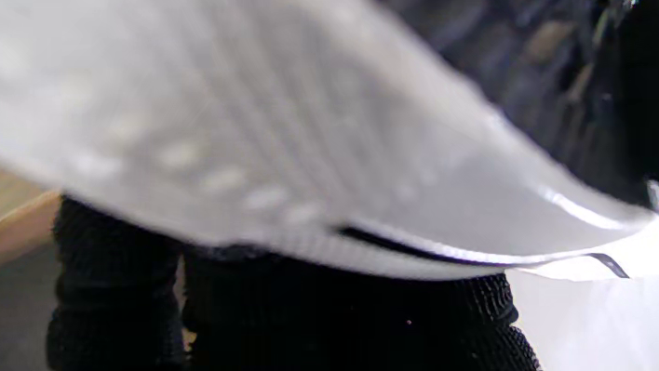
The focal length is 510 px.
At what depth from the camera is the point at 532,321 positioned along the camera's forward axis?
22.49 inches

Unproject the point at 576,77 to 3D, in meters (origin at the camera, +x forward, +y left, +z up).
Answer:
(0.069, -0.034, 0.015)

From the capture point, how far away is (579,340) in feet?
1.925

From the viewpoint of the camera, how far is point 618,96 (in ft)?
0.245

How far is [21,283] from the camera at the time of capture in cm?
40.7

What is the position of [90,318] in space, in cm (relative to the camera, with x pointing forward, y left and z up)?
(9.6, 4.4, -2.4)

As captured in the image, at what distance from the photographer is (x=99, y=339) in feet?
0.313

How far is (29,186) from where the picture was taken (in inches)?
13.84

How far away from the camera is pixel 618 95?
0.245 ft

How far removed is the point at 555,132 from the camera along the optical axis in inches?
2.63

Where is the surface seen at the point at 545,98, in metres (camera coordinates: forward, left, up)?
(0.065, -0.028, 0.011)

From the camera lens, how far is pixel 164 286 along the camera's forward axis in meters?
0.100
